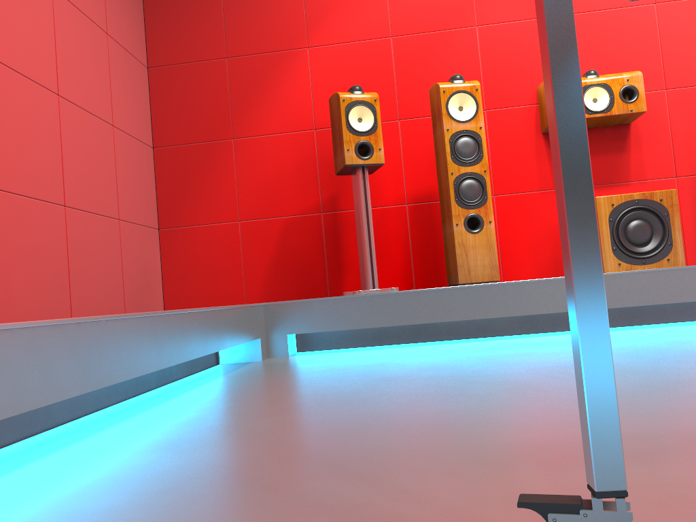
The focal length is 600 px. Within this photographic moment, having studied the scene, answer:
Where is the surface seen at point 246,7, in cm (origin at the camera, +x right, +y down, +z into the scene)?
(-62, -154, 366)

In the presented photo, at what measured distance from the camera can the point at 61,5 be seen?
2.78 m

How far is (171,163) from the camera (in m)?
3.66

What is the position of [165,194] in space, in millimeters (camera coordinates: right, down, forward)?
(-1105, -401, 3649)

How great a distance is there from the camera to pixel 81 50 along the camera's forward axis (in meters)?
2.92

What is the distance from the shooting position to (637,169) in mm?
3381

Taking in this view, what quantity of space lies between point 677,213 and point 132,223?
2743 millimetres

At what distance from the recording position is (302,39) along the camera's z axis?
3612 mm

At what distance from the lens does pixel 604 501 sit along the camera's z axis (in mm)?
501

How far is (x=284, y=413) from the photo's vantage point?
53.0 inches

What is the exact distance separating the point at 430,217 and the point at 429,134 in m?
0.48

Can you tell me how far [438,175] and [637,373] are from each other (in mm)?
1820

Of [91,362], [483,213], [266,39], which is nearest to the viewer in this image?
[91,362]

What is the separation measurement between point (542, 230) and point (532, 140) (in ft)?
1.71

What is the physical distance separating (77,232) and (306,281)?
1291 mm

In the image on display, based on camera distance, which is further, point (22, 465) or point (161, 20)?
point (161, 20)

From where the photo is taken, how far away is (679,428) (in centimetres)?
93

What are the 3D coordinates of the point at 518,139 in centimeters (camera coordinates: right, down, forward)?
(98, -70, 345)

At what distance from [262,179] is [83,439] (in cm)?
249

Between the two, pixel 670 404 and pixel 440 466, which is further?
pixel 670 404

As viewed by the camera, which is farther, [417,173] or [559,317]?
[417,173]

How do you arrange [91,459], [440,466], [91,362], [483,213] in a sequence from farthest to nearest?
[483,213], [91,362], [91,459], [440,466]

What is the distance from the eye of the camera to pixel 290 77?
11.8ft
